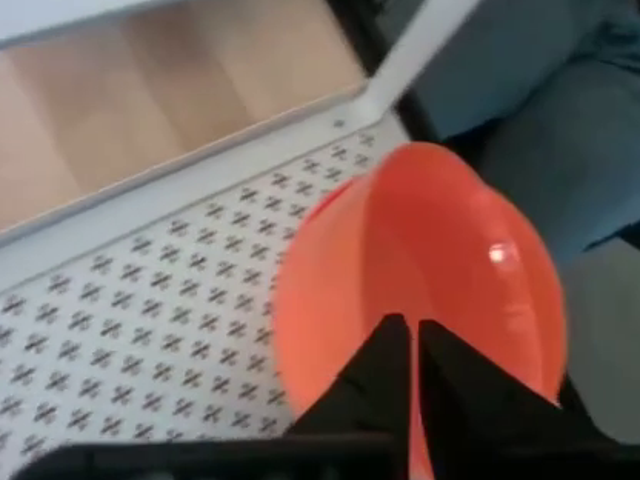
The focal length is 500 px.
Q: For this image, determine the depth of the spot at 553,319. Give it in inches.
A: 7
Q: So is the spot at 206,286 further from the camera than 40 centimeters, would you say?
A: Nope
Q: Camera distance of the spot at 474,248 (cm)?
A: 19
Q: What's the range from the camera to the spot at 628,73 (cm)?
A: 49
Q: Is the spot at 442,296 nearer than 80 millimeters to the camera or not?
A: Nope
